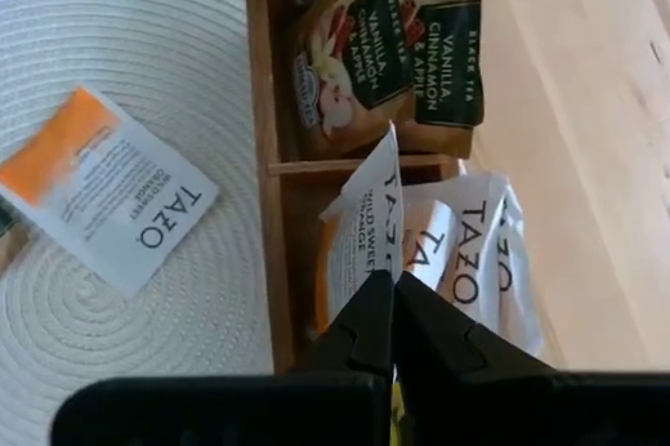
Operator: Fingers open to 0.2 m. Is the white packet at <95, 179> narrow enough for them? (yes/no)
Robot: yes
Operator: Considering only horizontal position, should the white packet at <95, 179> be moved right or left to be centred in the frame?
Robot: right
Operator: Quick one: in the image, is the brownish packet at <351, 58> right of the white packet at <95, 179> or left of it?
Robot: right
